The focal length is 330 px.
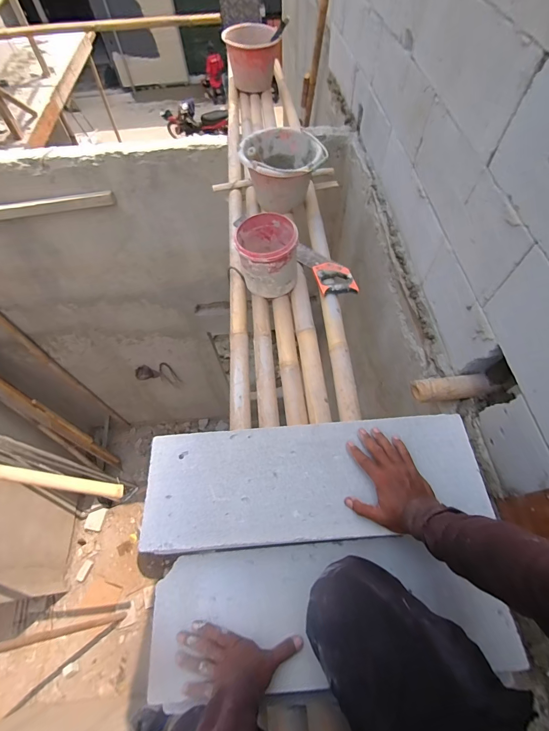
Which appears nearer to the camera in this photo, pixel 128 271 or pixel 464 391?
pixel 464 391

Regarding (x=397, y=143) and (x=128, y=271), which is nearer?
(x=397, y=143)

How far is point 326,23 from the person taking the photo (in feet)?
6.77

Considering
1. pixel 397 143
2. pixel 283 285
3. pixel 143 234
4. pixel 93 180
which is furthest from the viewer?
pixel 143 234

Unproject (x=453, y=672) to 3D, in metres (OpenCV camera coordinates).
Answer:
(0.209, 0.357, 0.390)

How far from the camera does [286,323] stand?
41.71 inches

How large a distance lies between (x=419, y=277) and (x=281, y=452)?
796 millimetres

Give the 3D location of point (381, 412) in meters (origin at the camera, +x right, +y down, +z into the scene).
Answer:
(0.456, 0.199, 1.428)

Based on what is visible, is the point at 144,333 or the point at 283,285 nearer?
the point at 283,285

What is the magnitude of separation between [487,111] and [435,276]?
1.312 feet

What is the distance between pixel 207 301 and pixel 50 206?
1.04 meters

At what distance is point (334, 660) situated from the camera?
43.2 centimetres

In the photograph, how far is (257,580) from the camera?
598mm

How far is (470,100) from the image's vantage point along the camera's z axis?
2.501 ft

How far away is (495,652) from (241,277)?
42.57 inches

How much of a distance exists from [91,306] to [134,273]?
521 millimetres

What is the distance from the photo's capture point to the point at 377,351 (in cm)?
145.6

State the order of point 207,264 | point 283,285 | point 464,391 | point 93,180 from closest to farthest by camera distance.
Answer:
point 464,391 < point 283,285 < point 93,180 < point 207,264

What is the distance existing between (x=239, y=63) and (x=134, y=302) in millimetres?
1595

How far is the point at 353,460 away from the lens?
1.999ft

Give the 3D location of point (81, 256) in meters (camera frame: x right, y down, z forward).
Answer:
(-1.212, -0.687, 2.103)

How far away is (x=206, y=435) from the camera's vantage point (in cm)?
65.6

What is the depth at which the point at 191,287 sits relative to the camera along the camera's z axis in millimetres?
2337
